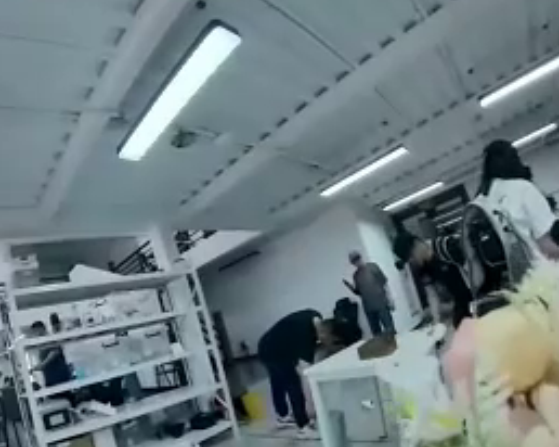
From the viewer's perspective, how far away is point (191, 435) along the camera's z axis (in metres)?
2.637

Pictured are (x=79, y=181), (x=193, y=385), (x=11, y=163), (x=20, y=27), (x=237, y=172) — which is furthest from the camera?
(x=237, y=172)

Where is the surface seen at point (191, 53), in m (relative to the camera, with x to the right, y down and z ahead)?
(-0.400, -0.925, 1.718)

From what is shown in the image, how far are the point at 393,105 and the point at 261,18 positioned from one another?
2.243 metres

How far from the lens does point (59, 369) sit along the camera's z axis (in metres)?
2.222

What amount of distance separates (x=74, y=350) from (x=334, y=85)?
3398 millimetres

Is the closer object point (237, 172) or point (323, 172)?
point (237, 172)

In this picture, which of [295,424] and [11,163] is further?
[295,424]

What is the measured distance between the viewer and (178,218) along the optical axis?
4193mm

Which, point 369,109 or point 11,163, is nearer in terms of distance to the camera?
point 11,163

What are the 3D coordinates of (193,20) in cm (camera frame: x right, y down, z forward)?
(-42.0, -126.0, 193.5)

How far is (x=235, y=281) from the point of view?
17.931 ft

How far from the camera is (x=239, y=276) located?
5.469m

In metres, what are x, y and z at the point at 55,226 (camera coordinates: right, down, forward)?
(-2.328, -0.072, 2.972)

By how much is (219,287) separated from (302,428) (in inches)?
119.00

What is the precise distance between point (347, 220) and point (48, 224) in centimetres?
428.6

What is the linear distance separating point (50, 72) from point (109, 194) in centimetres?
181.4

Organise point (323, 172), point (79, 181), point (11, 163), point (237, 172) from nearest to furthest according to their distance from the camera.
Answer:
1. point (11, 163)
2. point (79, 181)
3. point (237, 172)
4. point (323, 172)

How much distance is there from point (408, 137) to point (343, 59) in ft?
7.347

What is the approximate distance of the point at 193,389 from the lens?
3.014m

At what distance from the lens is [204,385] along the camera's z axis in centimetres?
319.7

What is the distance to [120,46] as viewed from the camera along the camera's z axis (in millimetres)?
1781

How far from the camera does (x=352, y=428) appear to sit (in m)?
2.586
